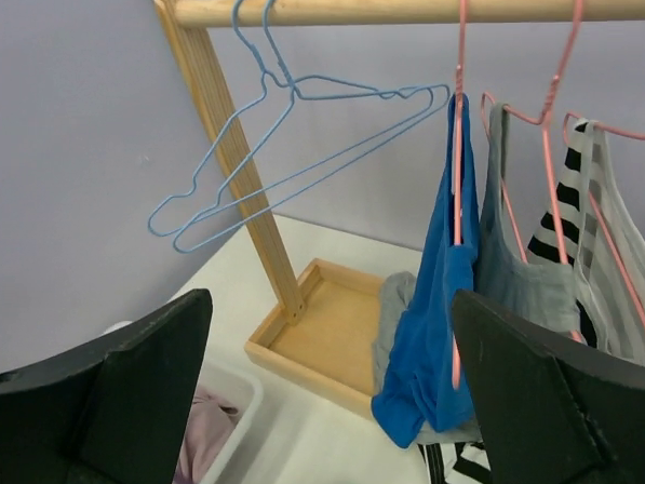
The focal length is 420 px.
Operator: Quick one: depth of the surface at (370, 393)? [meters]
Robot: 0.68
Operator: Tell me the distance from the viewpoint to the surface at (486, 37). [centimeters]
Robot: 56
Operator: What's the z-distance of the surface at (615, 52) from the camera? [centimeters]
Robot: 49
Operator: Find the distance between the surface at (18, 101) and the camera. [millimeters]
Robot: 650
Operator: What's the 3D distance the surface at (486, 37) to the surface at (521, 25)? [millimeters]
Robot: 45
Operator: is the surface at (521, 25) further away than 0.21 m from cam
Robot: Yep
